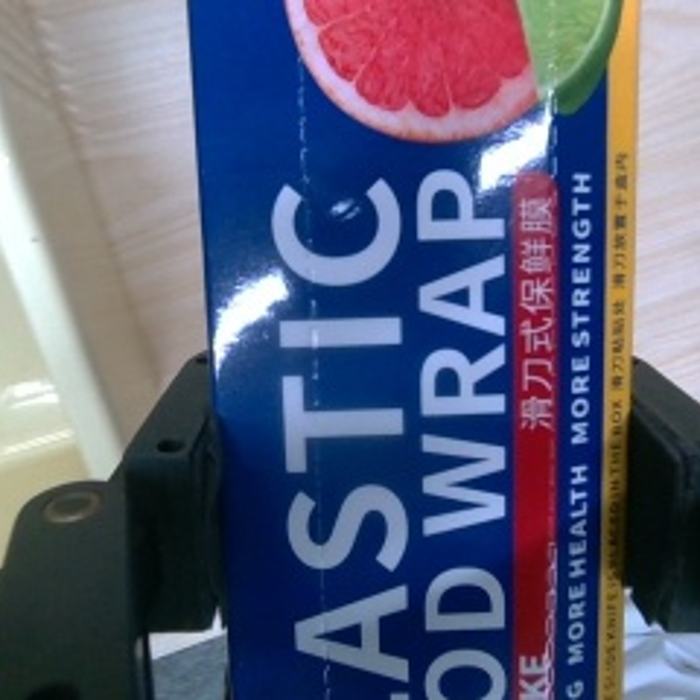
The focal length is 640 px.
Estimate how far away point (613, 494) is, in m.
0.082
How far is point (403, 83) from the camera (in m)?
0.074
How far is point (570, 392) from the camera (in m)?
0.080
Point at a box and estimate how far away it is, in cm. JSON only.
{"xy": [418, 123], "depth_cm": 7.5}
